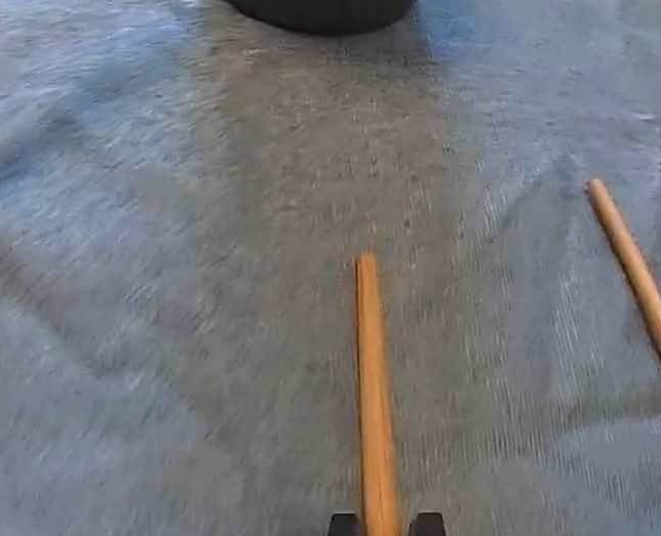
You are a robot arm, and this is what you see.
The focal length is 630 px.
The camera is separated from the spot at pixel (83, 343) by 5.1in.
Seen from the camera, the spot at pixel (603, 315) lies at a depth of 6.5in.
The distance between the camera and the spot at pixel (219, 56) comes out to 7.0in.
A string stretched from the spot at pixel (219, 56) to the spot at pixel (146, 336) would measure 3.5in.
